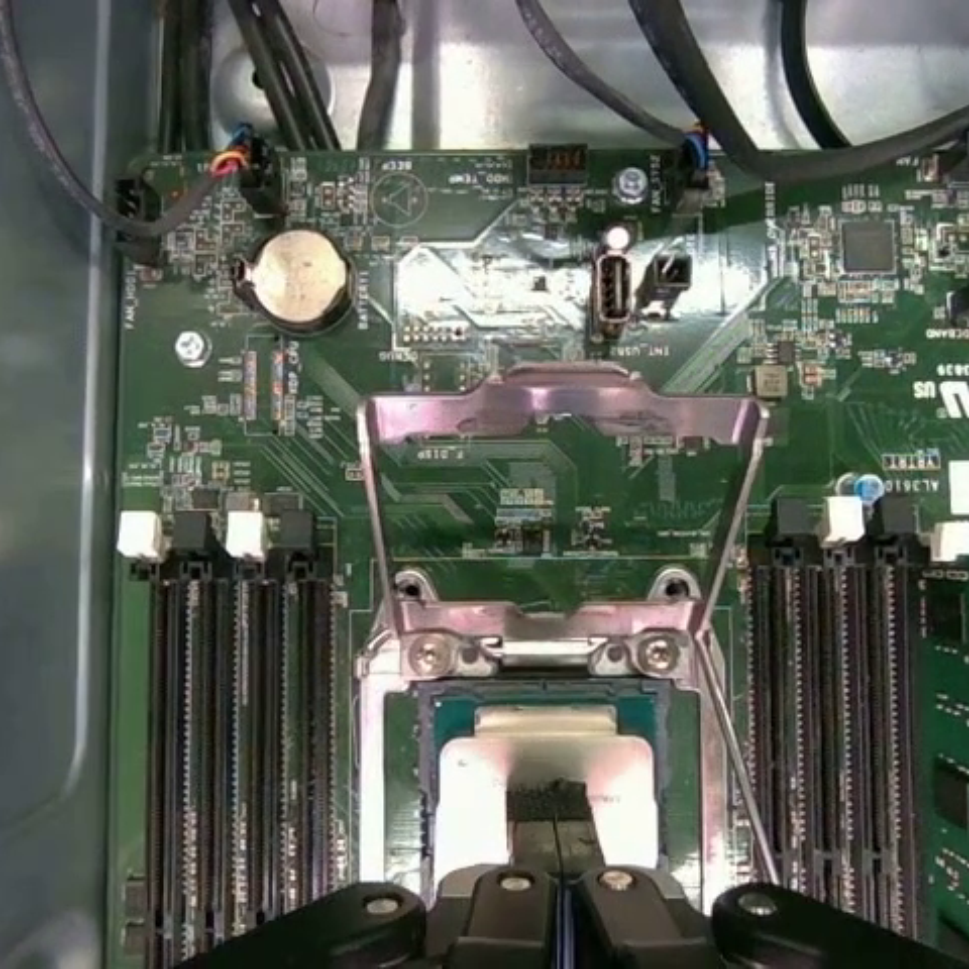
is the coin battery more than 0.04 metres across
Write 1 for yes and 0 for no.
0
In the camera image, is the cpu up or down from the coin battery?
Down.
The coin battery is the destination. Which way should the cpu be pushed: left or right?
Left.
